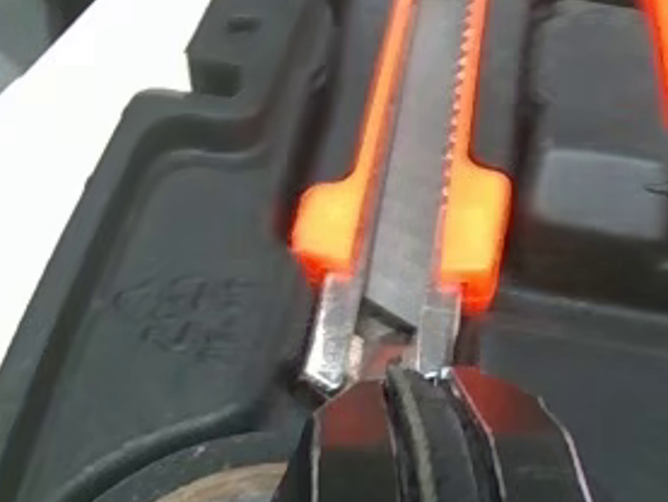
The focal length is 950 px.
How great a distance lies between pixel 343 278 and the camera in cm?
12.3

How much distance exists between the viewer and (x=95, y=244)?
12.1cm

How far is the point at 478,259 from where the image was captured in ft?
0.404

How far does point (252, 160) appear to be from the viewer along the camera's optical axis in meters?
0.136

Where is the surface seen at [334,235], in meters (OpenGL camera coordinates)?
(0.000, 0.002, -0.126)

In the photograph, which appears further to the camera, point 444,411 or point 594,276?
point 594,276

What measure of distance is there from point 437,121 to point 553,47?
2.2 centimetres

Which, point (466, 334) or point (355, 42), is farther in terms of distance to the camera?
point (355, 42)

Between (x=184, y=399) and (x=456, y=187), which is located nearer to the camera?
(x=184, y=399)

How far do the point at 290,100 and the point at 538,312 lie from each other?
49 mm

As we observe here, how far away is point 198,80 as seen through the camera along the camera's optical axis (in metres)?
0.146

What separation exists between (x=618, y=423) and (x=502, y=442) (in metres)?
0.044

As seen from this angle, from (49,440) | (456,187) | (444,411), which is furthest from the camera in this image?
(456,187)

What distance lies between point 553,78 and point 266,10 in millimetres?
46

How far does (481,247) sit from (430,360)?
0.057 feet

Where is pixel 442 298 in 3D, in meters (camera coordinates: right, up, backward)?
(0.014, -0.006, -0.121)

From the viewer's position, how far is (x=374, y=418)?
83 mm

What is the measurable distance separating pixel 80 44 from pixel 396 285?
0.092 meters

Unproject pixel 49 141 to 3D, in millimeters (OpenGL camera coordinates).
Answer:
(-49, 19, -164)

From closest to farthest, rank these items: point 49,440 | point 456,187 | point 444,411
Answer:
point 444,411 → point 49,440 → point 456,187

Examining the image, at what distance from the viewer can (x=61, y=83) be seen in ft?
0.572

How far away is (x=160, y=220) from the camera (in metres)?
0.128

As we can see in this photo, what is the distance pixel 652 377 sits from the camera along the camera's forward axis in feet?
0.382
